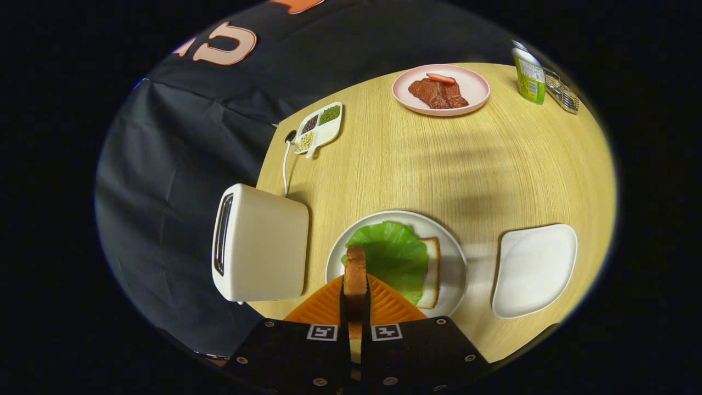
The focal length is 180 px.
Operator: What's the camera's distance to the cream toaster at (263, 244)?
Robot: The camera's distance to the cream toaster at (263, 244) comes out to 24.5cm.
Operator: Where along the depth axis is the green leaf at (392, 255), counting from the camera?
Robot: The green leaf at (392, 255) appears at a camera distance of 21.3cm.
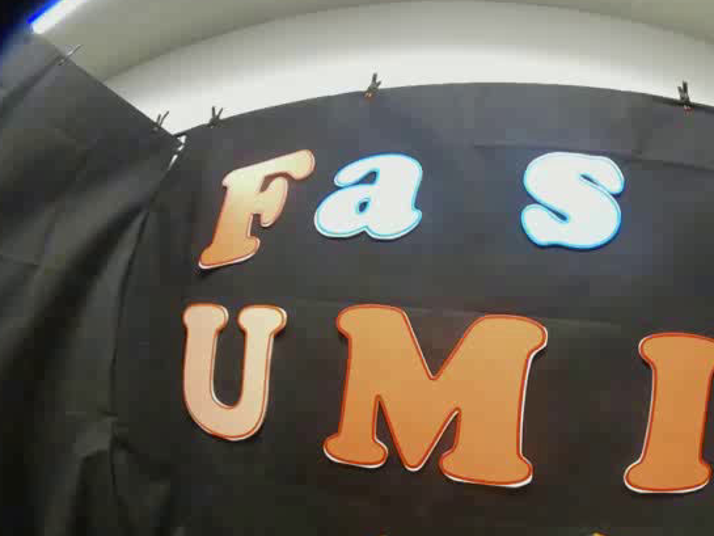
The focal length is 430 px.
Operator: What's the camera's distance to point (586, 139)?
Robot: The camera's distance to point (586, 139) comes out to 81.0cm.
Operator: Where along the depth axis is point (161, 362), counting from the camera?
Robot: Point (161, 362) appears at a camera distance of 100.2cm.
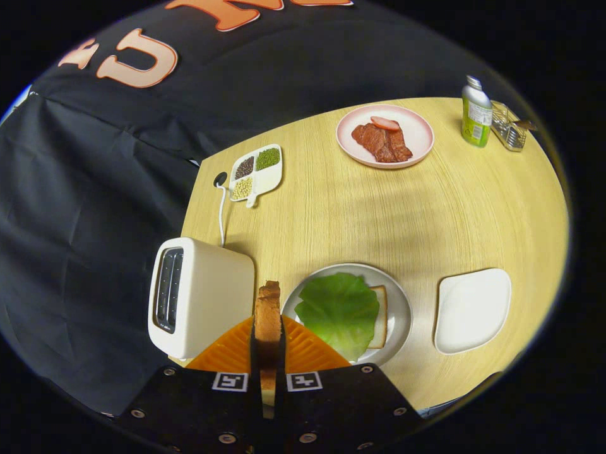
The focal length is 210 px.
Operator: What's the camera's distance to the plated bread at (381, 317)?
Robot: The camera's distance to the plated bread at (381, 317) comes out to 25.1cm.
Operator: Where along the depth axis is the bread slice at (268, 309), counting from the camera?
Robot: The bread slice at (268, 309) appears at a camera distance of 11.6cm.
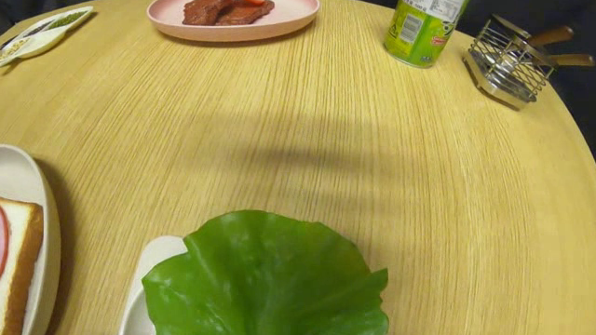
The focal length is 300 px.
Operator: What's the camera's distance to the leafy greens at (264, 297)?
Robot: The camera's distance to the leafy greens at (264, 297) comes out to 13.0cm.
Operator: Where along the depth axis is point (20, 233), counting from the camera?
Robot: Point (20, 233) appears at a camera distance of 13.1cm.
